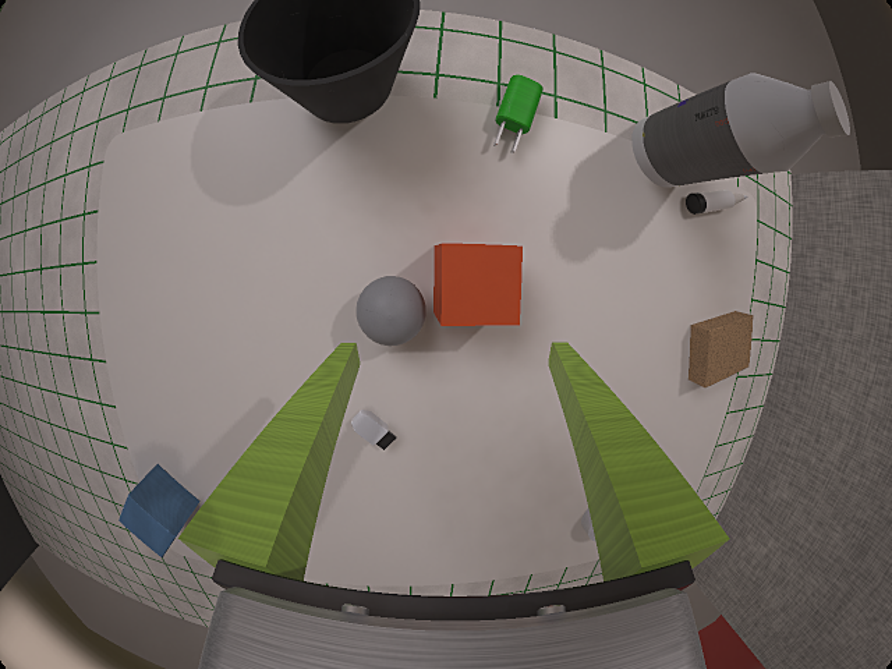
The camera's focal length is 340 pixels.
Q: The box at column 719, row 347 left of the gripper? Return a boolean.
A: false
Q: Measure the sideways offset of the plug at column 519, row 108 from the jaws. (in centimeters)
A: Roughly 4 cm right for the plug at column 519, row 108.
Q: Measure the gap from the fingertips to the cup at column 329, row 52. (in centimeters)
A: Distance is 22 cm.
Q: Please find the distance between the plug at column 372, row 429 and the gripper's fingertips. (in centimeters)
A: The fingertips are 13 cm from the plug at column 372, row 429.
